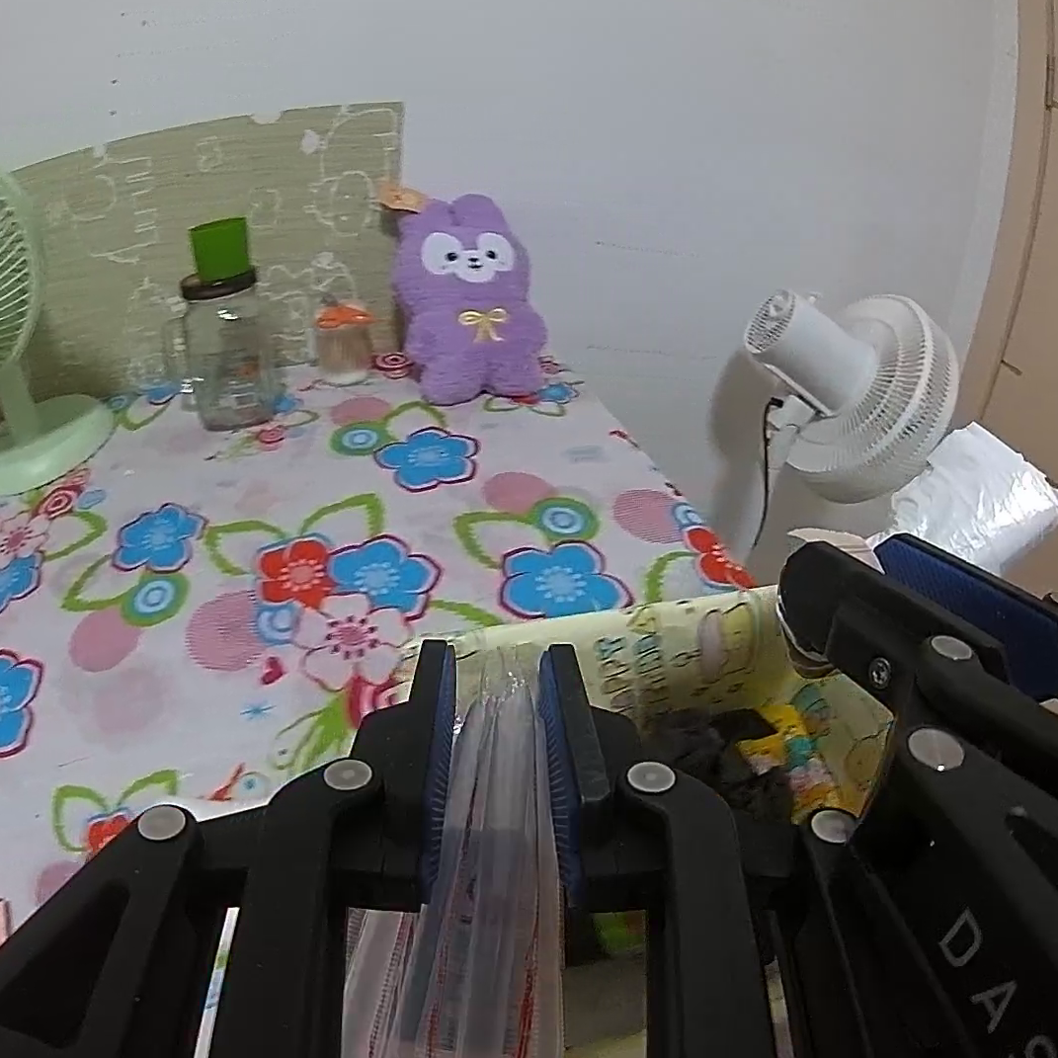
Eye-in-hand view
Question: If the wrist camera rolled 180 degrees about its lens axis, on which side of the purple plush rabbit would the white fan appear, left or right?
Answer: Left.

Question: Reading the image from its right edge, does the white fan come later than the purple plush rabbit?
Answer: No.

